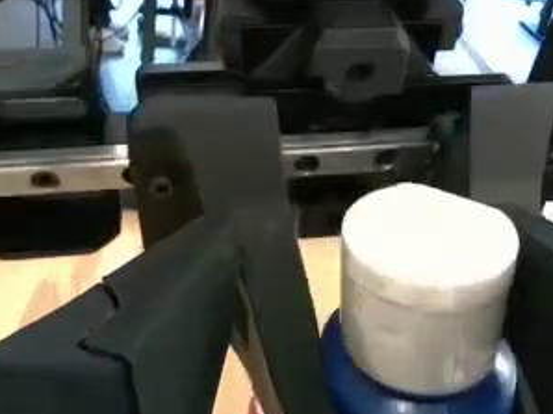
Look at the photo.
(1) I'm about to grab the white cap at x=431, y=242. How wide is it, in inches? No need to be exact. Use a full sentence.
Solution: To grasp the white cap at x=431, y=242, the gripper must open about 1 inch.
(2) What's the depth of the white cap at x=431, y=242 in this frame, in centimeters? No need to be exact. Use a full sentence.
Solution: The distance between the lens and the white cap at x=431, y=242 is 9 centimeters.
